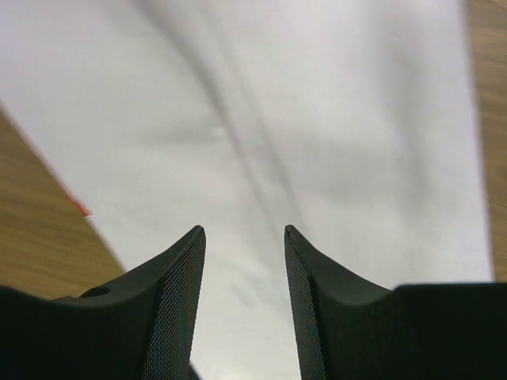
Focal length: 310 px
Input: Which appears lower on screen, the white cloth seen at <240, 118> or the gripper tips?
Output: The gripper tips
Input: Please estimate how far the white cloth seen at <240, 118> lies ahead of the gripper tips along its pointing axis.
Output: Approximately 0.067 meters
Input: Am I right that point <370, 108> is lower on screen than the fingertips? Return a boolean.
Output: False
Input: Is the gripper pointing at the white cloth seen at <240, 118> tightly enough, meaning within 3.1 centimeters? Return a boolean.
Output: True
